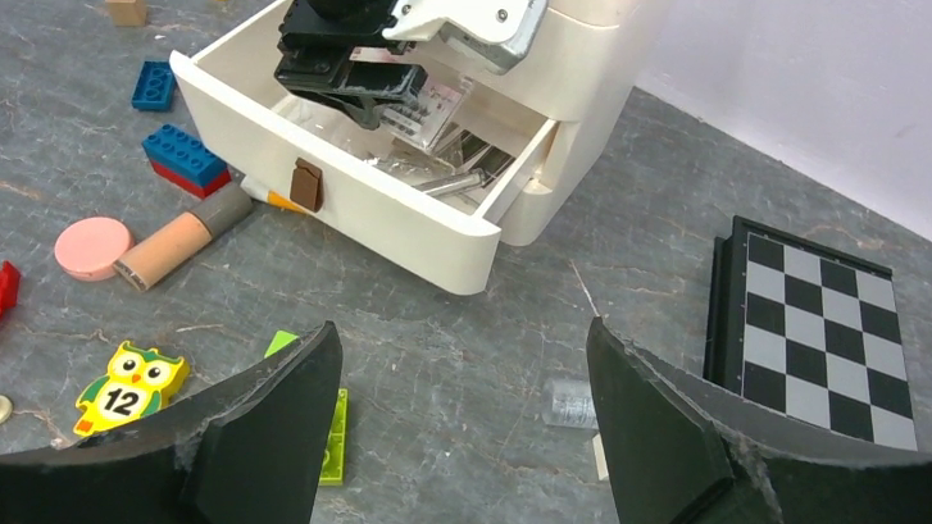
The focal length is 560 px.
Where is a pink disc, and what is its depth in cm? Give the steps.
Position in the image: (96, 238)
Edge pixels: (73, 275), (109, 218)
Size in the image = sqrt((109 - 73)^2 + (275 - 218)^2) = 67 px
Actual size ≈ 5.5 cm
Distance from the camera = focal length * actual size / size in the image = 560 * 5.5 / 67 = 46.0 cm
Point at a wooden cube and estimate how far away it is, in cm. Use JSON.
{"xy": [126, 7], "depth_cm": 59.4}
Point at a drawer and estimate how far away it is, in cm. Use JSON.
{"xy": [266, 130], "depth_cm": 36.6}
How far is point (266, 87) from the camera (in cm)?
45.0
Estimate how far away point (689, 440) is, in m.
0.082
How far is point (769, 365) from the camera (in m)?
0.448
